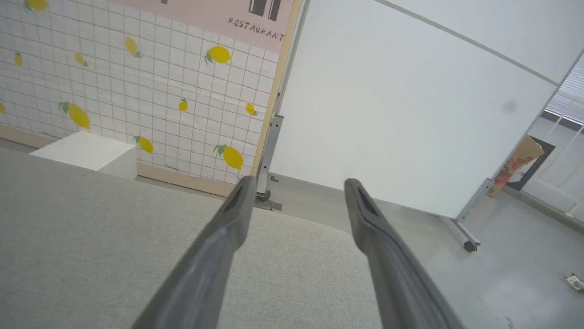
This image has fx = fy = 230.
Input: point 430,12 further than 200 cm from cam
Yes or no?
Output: no
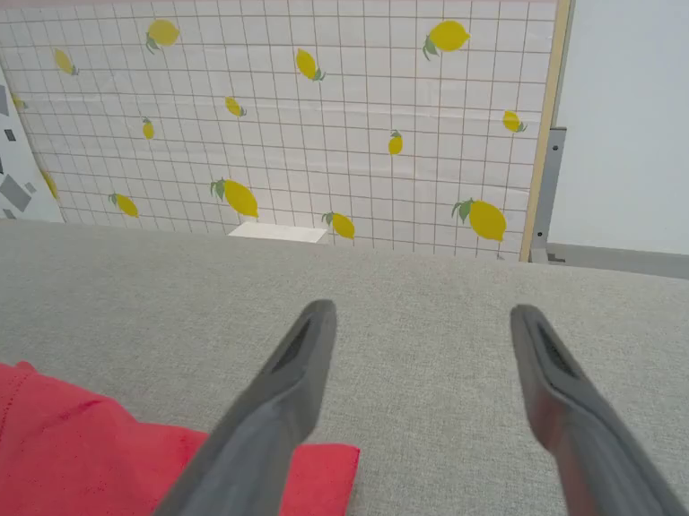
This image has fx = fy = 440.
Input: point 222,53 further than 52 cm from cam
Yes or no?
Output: yes
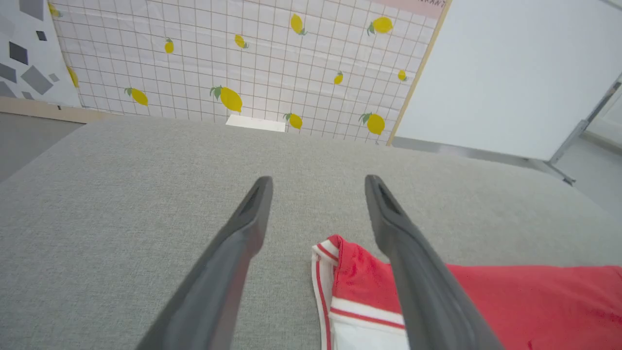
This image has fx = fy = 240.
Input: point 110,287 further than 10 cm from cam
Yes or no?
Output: yes
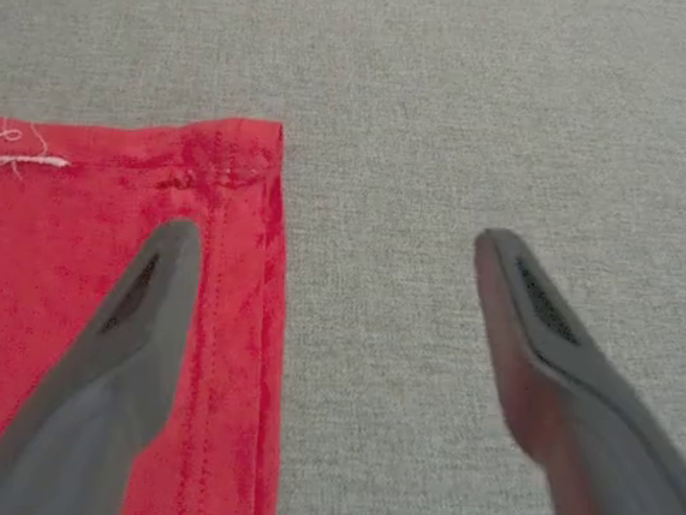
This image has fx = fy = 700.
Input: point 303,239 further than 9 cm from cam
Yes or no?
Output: yes
